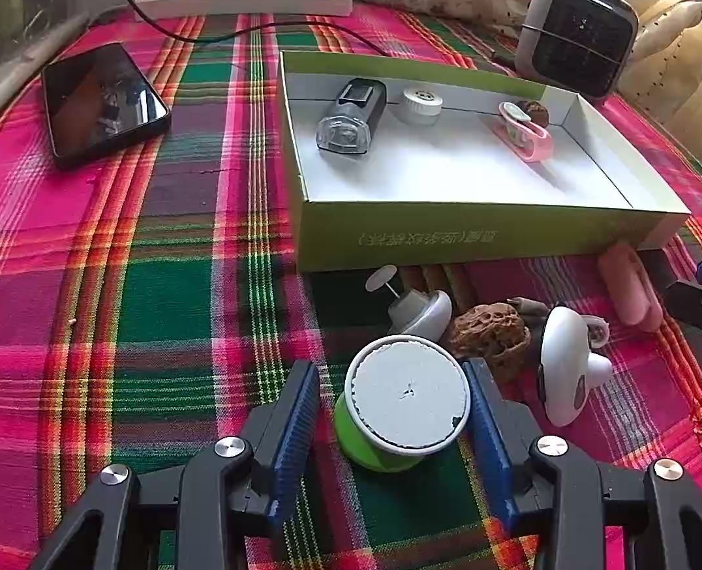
Operator: Please report the distance between the lens and the white cap at x=421, y=104. Report lengths in cm.
Robot: 22.6 cm
Operator: Which of the spot at x=179, y=129 and the spot at x=383, y=392 is at the front, depth-wise?
Robot: the spot at x=383, y=392
Operator: How far would I have to move to get from the spot at x=479, y=255 to the green box at x=472, y=231 in a straight line? Report lengths in cm.
Robot: 1.9 cm
